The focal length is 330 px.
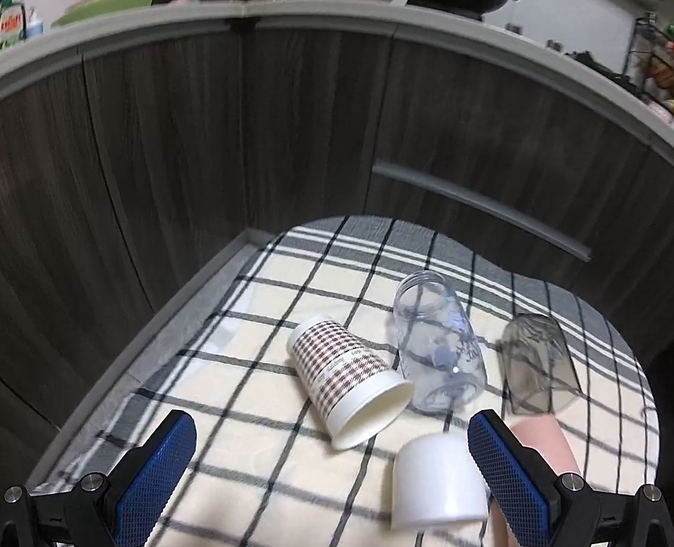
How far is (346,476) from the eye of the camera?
216mm

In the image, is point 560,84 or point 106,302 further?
point 106,302

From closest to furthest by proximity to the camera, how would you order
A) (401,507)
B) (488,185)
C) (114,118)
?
(401,507) → (114,118) → (488,185)

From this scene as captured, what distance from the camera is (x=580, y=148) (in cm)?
52.0

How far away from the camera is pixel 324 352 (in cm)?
23.6

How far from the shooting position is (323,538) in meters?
0.177

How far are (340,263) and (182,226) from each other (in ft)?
1.853

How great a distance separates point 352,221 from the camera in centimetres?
46.8

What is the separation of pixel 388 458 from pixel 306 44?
80.5cm

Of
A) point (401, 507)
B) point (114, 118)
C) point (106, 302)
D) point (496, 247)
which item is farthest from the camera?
point (496, 247)

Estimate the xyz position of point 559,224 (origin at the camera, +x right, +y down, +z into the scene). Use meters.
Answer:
(0.523, -0.133, 0.647)

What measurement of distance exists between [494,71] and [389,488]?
71.1cm

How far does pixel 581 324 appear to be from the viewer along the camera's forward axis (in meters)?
0.368

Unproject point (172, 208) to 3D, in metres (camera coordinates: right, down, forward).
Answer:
(-0.393, -0.169, 0.719)

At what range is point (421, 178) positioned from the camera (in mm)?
745

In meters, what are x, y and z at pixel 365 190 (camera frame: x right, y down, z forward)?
(0.073, -0.215, 0.831)

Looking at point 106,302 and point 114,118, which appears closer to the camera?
point 114,118

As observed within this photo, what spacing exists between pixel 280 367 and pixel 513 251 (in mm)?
688

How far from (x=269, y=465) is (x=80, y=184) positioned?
57.0 cm

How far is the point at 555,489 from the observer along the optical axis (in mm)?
56

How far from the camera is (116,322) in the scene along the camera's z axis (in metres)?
0.642

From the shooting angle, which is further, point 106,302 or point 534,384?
point 106,302
